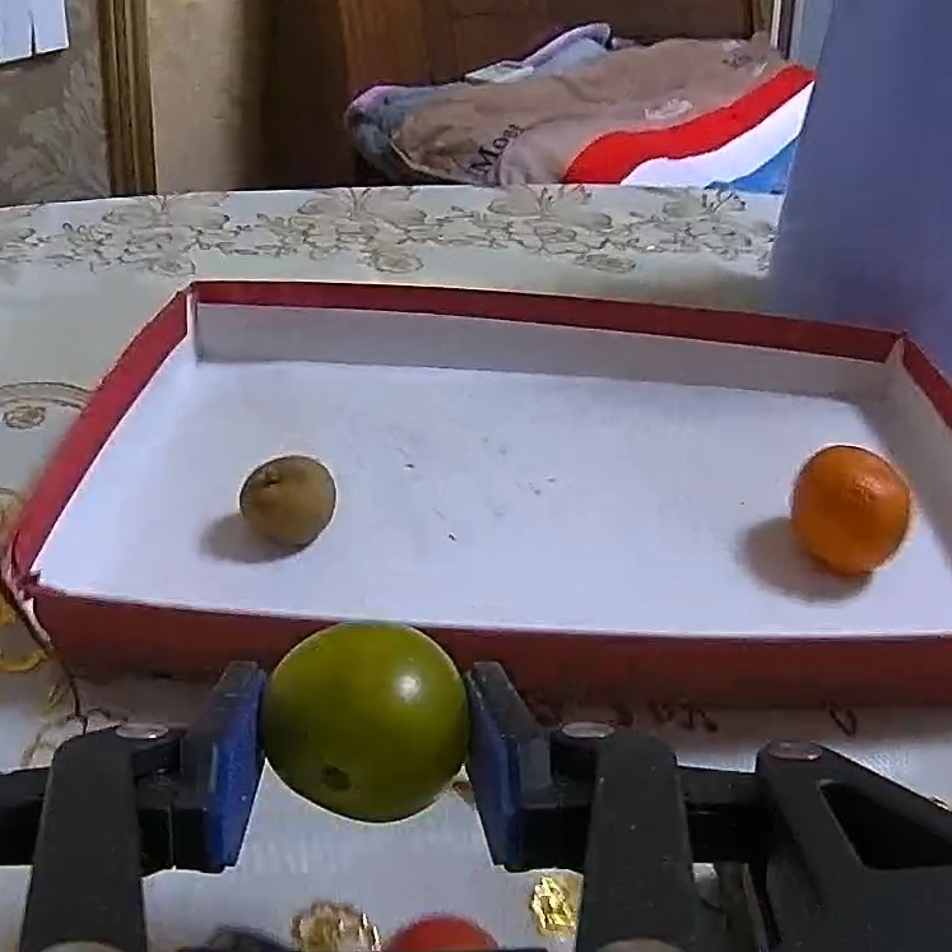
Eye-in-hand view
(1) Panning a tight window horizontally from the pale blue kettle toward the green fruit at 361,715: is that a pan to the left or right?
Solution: Left.
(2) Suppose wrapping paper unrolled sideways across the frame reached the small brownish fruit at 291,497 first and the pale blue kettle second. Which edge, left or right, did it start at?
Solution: Left.
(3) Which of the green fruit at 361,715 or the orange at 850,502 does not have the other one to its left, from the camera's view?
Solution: The green fruit.
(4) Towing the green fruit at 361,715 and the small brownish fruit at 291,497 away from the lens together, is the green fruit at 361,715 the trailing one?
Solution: Yes.
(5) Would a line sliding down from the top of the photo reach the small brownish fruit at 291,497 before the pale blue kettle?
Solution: No.
